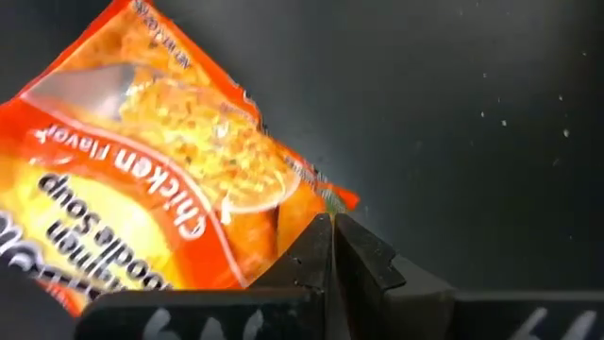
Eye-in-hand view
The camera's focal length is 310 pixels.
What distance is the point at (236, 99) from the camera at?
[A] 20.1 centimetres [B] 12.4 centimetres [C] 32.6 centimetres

[B]

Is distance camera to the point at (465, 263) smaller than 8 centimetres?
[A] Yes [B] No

[B]

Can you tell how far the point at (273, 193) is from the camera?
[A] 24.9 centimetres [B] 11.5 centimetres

[B]

